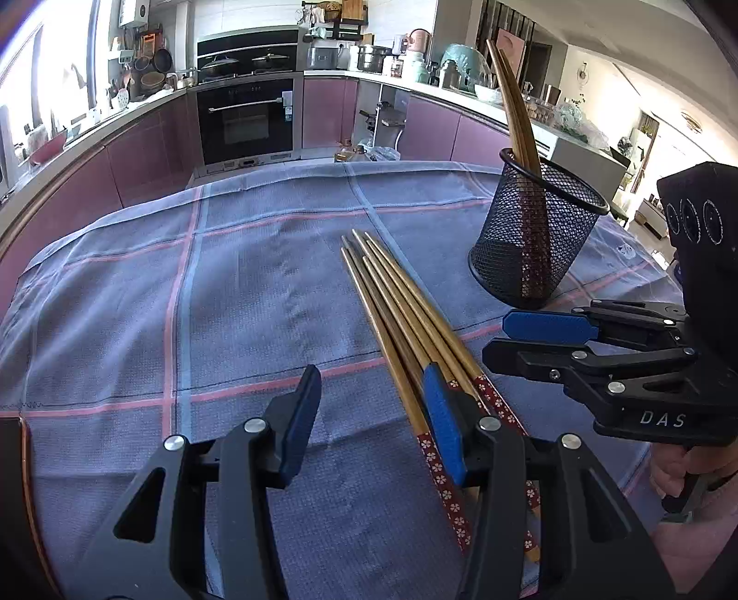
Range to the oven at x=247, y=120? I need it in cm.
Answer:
~168.9 cm
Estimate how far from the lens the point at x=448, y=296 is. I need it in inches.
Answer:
~7.5 in
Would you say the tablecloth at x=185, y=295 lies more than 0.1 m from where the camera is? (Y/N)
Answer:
Y
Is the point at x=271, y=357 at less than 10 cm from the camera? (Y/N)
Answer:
N
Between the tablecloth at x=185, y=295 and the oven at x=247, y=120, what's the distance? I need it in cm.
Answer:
~219.4 cm
